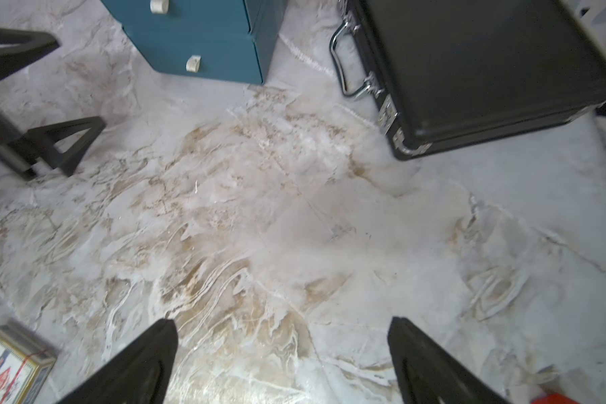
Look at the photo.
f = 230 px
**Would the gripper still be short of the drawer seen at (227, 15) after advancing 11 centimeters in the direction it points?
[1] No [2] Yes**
2

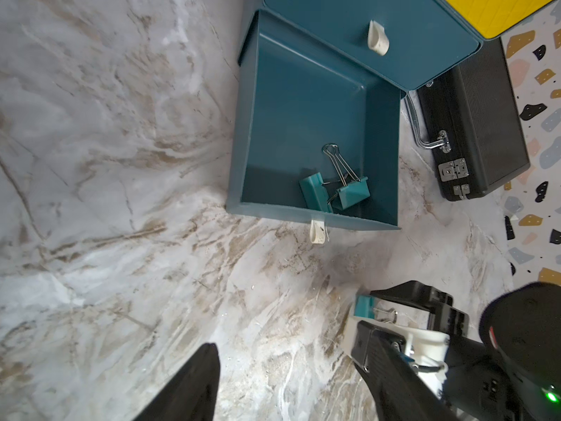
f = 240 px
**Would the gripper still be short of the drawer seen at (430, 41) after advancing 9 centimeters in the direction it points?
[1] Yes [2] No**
1

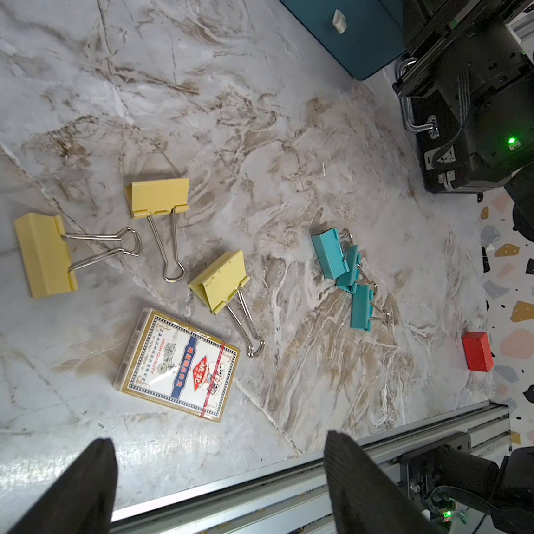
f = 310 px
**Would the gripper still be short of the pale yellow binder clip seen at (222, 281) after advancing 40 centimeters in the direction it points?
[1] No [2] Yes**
1

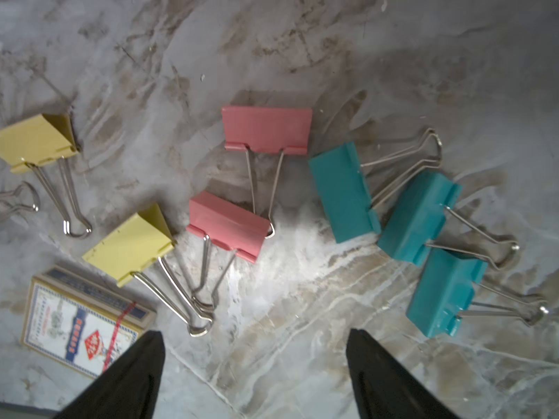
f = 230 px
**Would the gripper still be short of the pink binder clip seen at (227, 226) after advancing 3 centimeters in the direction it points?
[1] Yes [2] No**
1

